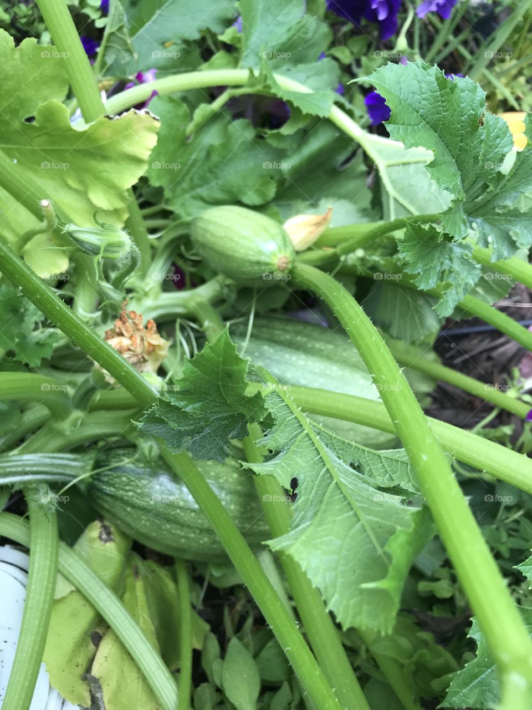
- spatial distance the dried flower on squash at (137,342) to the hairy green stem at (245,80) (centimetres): 26.1
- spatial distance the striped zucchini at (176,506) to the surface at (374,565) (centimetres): 26.8
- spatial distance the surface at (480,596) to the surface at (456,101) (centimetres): 32.4
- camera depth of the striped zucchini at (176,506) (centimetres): 78.4
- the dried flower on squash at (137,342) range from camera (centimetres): 73.7
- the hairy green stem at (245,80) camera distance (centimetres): 82.7
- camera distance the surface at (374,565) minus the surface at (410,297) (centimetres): -29.3
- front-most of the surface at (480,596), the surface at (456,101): surface at (480,596)
